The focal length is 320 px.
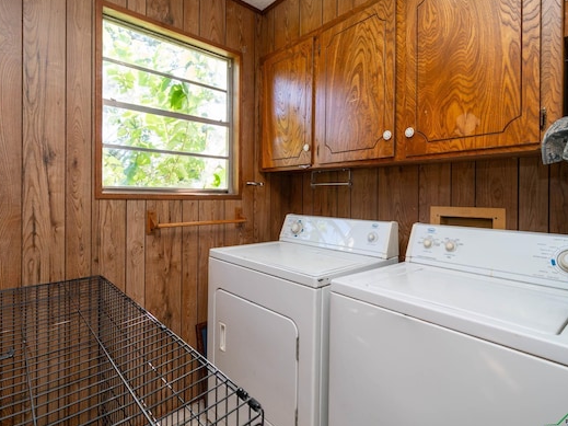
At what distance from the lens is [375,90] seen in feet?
5.20

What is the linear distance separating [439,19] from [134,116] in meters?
1.59

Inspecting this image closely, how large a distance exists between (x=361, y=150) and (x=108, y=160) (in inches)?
53.4

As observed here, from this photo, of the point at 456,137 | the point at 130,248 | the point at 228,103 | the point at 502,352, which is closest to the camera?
the point at 502,352

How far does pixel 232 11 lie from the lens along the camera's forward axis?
213 cm

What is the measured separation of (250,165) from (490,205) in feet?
4.69

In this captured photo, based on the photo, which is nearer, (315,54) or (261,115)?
(315,54)

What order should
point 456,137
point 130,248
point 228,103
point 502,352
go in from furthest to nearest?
1. point 228,103
2. point 130,248
3. point 456,137
4. point 502,352

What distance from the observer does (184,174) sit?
6.59 ft

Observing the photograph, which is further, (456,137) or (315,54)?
(315,54)

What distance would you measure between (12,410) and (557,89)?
247cm

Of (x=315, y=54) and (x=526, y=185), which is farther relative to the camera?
(x=315, y=54)

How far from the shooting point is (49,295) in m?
1.43

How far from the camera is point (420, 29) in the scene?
1436mm

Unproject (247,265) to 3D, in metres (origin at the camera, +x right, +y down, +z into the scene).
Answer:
(-0.18, 0.26, 1.56)

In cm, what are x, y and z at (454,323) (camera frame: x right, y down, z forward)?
(47, 31, 93)

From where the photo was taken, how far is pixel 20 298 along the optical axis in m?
1.38

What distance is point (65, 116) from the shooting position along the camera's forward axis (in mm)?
1478

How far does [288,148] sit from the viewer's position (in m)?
2.05

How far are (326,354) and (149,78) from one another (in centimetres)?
175

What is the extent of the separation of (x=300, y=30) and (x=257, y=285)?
5.34 ft

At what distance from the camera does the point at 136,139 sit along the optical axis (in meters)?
1.79

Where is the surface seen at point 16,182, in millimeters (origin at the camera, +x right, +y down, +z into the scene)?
(-1197, -137, 1360)
